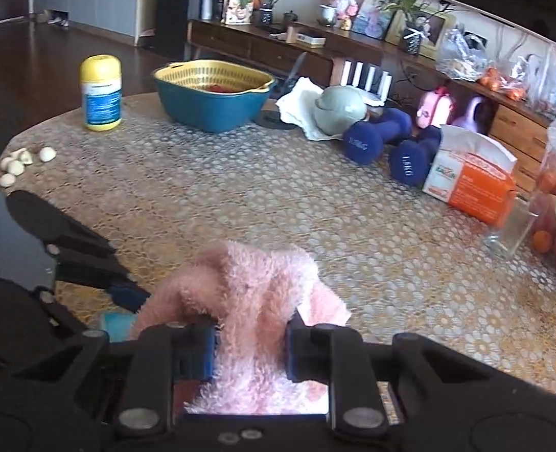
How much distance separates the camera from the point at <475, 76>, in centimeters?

Roughly 142.3 cm.

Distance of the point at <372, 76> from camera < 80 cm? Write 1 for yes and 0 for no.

0

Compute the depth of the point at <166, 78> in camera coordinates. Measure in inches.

22.5 in, roughly.

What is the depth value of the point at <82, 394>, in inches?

Approximately 2.4 in.

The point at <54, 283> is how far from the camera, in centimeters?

Estimated at 16.8 cm.

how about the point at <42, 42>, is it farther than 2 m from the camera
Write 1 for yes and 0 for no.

1

